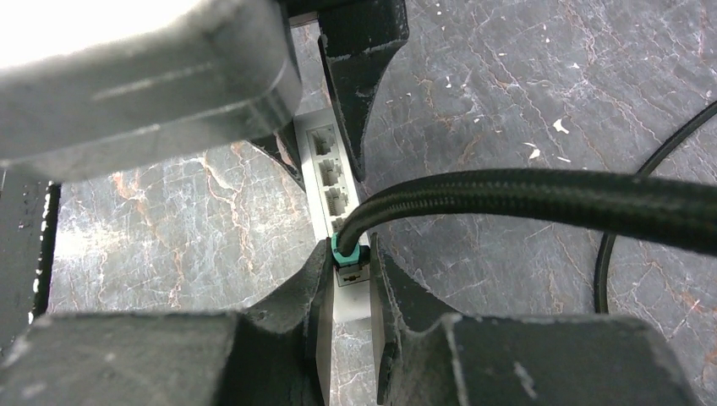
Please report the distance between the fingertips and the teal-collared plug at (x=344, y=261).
0.018 meters away.
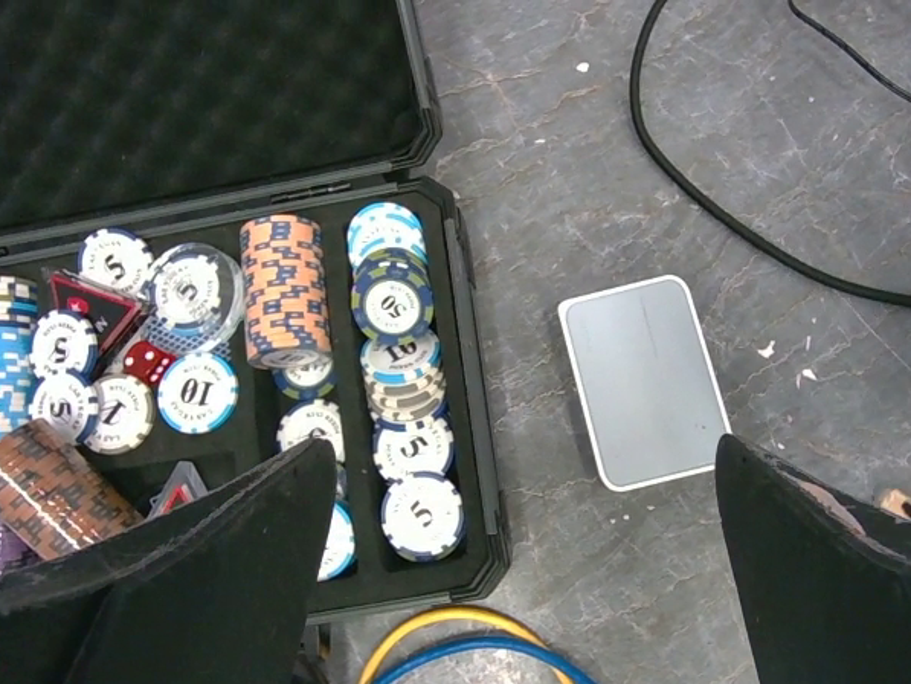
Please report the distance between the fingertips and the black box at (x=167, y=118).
0.297 meters away.
